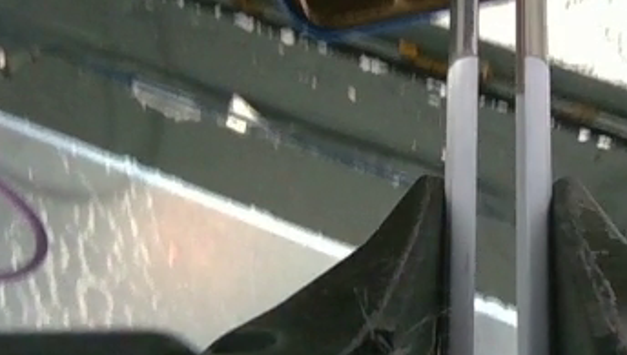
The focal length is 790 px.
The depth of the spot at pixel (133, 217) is fifty-four centimetres.
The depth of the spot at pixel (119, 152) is fifty-two centimetres.
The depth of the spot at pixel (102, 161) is fifty-three centimetres.
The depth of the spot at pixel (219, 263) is fifty-three centimetres.
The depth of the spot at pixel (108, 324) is sixty-three centimetres.
